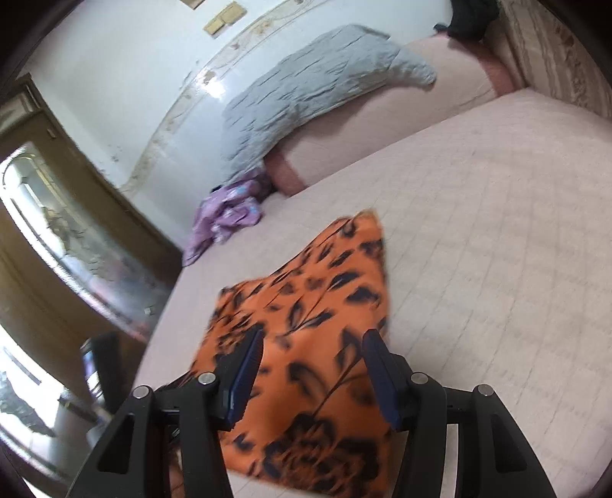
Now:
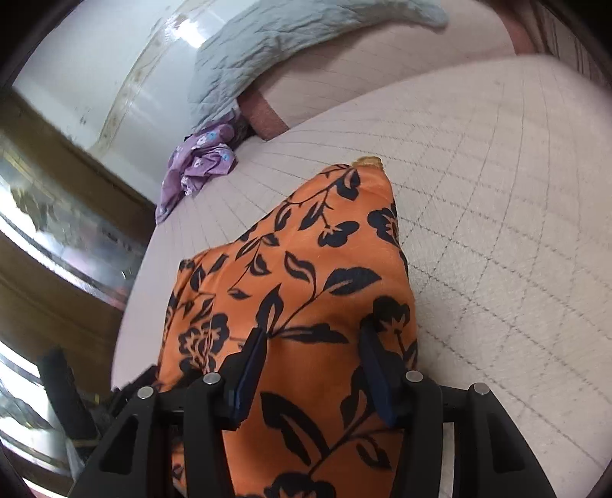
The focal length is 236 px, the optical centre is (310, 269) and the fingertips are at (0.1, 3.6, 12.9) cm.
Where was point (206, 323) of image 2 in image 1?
[243, 331]
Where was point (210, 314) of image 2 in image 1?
[247, 326]
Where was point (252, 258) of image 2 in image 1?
[283, 284]
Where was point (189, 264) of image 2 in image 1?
[230, 290]
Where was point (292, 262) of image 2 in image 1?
[309, 284]
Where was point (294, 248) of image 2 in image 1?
[311, 275]
